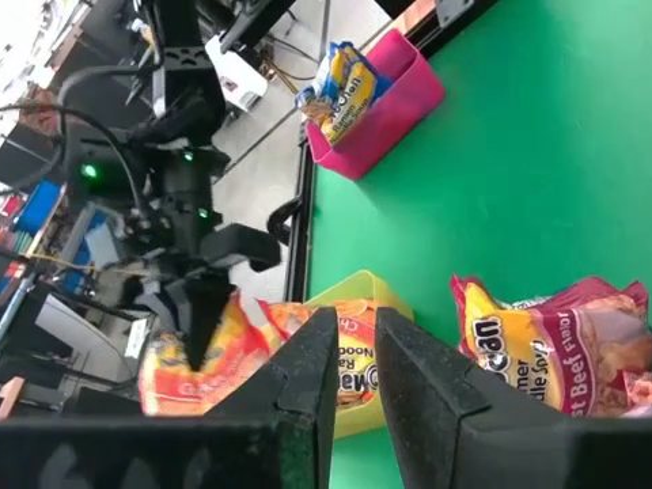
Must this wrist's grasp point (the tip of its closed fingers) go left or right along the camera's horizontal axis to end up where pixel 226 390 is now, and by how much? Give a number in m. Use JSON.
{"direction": "left", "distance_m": 0.091}

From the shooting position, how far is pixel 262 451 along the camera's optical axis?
0.035 metres

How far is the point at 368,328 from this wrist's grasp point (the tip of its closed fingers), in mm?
253

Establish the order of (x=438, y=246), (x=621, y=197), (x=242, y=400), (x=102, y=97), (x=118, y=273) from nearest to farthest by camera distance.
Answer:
(x=242, y=400)
(x=621, y=197)
(x=118, y=273)
(x=438, y=246)
(x=102, y=97)

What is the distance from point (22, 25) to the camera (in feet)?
14.680

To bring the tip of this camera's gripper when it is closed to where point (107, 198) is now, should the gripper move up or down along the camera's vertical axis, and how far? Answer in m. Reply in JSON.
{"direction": "up", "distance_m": 0.060}

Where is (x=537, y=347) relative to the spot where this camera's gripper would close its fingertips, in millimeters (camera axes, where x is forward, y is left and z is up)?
(109, -97, -31)

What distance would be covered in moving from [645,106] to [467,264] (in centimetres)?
18.5

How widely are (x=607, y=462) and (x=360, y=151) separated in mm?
560

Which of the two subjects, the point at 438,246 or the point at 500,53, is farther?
the point at 500,53

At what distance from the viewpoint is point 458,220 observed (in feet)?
1.452

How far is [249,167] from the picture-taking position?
11.600 feet

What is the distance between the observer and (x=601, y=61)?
0.399 m

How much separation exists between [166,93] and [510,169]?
1.064 ft

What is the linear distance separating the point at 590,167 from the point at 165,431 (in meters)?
0.406

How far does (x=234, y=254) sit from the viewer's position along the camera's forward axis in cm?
33.8

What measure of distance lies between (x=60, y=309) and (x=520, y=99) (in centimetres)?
370.5

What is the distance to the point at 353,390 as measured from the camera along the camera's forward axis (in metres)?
0.348

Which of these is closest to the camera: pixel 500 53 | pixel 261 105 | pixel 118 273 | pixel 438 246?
pixel 118 273

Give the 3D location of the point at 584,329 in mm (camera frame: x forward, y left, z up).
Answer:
(212, -124, -41)

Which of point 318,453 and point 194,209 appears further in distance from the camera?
point 194,209

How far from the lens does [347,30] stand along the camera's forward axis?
320.8cm

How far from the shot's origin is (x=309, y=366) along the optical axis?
7.3 cm

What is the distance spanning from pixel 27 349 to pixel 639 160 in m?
3.449

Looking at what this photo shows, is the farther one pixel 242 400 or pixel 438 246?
pixel 438 246

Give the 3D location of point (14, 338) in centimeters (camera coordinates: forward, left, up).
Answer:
(274.8, 200.6, -60.7)

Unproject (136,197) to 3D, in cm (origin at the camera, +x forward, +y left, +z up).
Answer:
(38.7, 16.9, 4.2)
